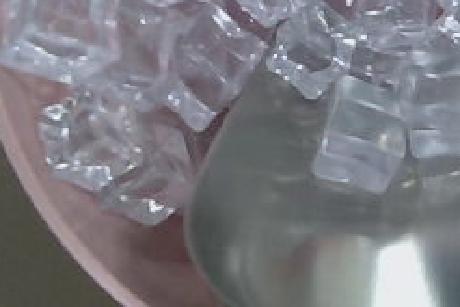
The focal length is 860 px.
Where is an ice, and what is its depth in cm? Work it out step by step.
Location: (360, 153)
Endpoints: (327, 125), (404, 147)
Span in the image = sqrt((404 - 327)^2 + (147 - 125)^2) = 80 px
Actual span: about 1.9 cm
Depth = focal length * actual span / span in the image = 860 * 1.9 / 80 = 20.4 cm
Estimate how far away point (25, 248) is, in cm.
30.6
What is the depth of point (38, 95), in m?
0.211
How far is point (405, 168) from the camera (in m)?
0.190
